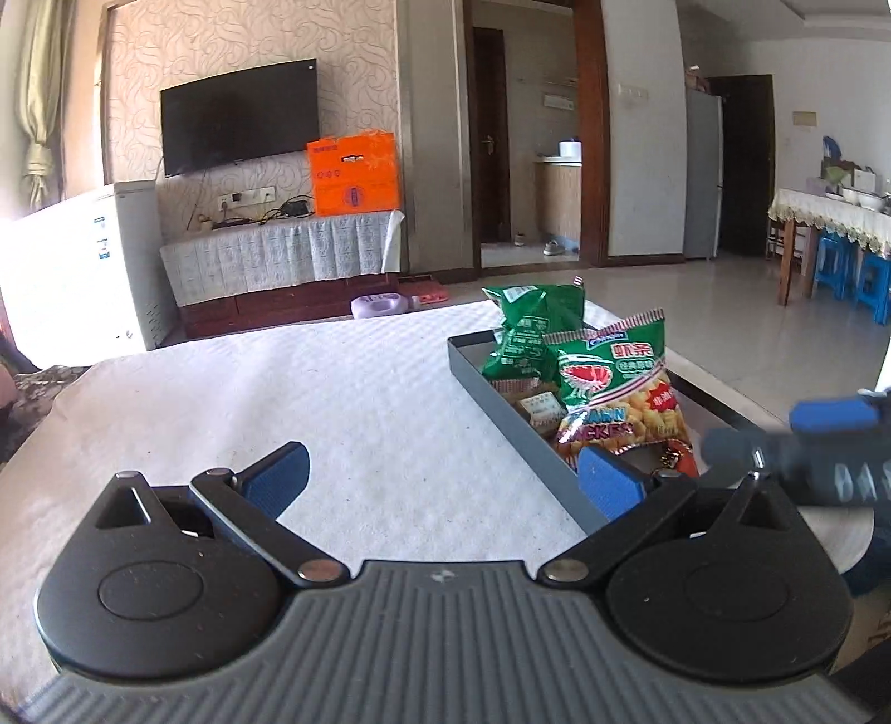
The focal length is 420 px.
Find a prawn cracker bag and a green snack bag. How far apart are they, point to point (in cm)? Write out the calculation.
Prawn cracker bag: pixel (617, 393), depth: about 29.2 cm
Green snack bag: pixel (533, 310), depth: about 39.6 cm
Offset in the image plane: about 8.2 cm
Depth offset = 39.6 - 29.2 = 10.4 cm
Total distance = sqrt(offset in the image plane^2 + depth offset^2) = sqrt(8.2^2 + 10.4^2) = 13.2 cm
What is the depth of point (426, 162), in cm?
221.3
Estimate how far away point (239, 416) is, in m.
0.395
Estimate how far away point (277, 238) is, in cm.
178.0
